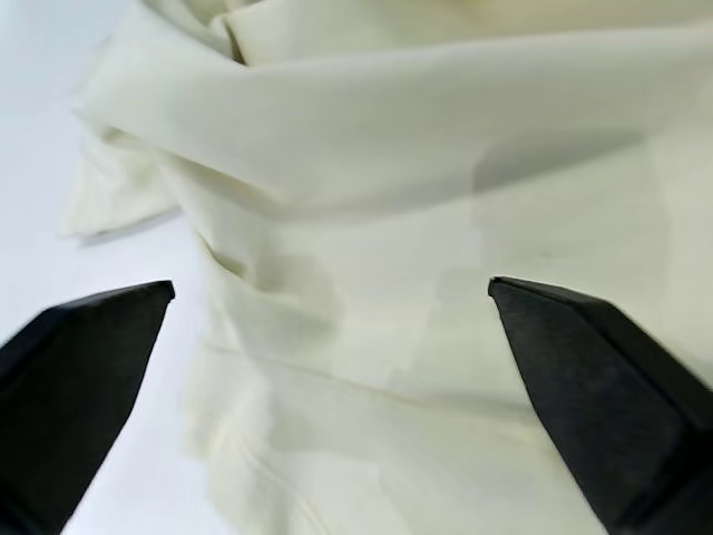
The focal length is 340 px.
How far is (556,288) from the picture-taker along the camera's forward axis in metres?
0.08

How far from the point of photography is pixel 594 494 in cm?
6.3

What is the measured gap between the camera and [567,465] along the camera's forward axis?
0.227 ft

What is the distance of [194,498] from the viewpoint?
0.13m

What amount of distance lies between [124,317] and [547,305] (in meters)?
0.10

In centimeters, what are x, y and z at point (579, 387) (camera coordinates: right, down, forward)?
(4.3, 2.0, 6.5)

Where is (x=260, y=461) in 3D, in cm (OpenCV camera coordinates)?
(-3.6, 6.8, 12.7)

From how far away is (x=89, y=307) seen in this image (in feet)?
0.23

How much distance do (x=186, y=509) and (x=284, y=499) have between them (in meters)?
0.04

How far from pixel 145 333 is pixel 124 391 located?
0.050ft

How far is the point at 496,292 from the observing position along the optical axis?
0.308ft

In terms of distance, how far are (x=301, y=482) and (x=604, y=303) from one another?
113 mm

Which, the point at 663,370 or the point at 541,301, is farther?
the point at 541,301

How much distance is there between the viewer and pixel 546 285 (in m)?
0.09

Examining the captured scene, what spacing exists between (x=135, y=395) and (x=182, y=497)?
7.5 centimetres

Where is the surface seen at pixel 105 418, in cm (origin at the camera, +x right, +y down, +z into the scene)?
(-5.4, 3.0, 7.3)

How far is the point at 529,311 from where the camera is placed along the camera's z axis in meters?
0.08

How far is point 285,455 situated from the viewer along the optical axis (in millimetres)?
127
